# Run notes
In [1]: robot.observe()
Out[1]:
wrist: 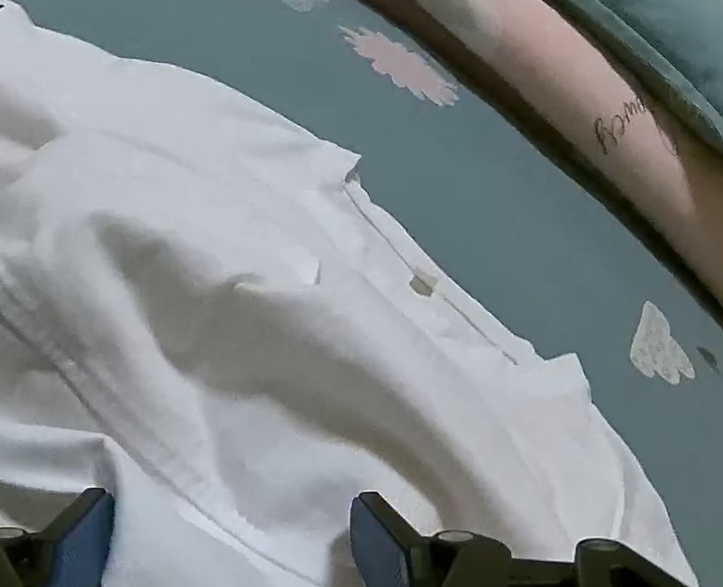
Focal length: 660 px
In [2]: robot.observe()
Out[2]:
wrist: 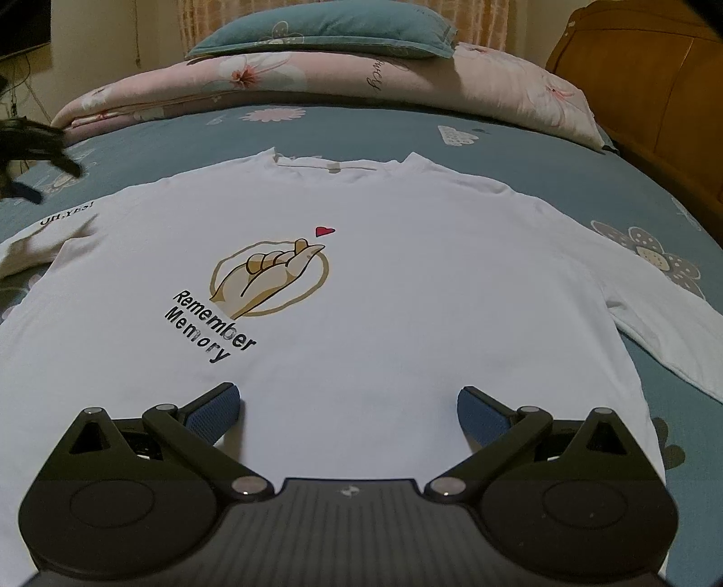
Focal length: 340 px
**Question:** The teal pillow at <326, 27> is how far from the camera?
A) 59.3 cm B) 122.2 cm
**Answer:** A)

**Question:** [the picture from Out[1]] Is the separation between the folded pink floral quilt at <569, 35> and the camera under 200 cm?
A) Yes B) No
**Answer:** A)

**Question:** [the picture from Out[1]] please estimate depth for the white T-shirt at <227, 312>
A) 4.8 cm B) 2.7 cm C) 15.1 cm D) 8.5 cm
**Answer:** C)

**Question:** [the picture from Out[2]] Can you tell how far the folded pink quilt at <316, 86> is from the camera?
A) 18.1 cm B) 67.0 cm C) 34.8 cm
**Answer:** B)

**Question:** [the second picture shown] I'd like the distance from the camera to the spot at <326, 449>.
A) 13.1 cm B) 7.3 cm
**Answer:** A)

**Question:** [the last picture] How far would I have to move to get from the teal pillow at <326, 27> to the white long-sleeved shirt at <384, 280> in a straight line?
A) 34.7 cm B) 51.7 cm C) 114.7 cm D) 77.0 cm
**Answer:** D)

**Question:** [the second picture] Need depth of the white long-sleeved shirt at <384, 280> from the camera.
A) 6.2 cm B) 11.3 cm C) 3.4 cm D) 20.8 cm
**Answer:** D)

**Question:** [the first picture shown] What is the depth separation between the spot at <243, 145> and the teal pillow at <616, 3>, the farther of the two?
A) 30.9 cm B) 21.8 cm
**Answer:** A)

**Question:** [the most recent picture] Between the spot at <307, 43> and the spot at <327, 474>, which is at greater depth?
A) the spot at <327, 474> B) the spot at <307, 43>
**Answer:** B)

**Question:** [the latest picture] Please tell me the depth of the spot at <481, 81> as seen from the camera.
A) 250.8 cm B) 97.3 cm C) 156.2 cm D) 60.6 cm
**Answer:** D)

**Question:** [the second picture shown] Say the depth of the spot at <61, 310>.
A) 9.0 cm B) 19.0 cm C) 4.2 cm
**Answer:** B)

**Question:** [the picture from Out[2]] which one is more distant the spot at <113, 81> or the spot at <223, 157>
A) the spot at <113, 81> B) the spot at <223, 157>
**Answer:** A)

